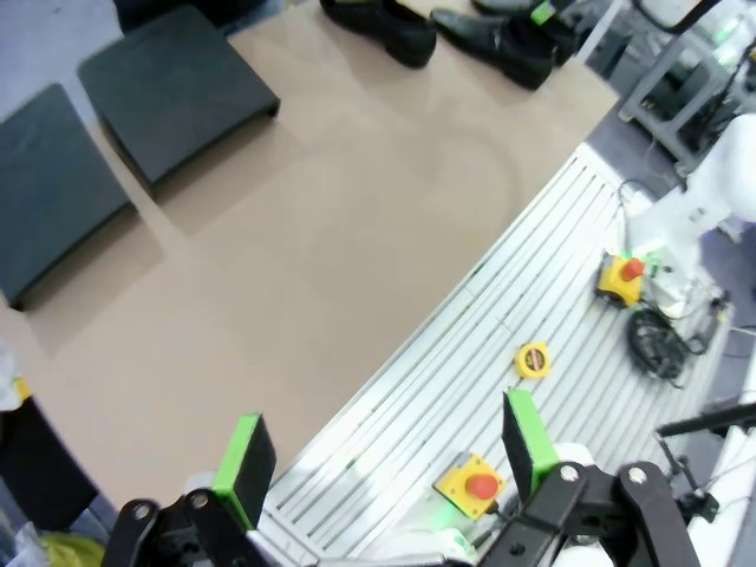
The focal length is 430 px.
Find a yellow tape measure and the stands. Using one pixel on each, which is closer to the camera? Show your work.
Yellow tape measure: pixel (533, 358), depth ≈ 69.0 cm
Stands: pixel (177, 89), depth ≈ 50.1 cm
Compare the depths: 50.1 < 69.0
Closer: stands
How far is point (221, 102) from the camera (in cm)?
51.9
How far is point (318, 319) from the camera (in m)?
0.52
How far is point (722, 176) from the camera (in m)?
0.55
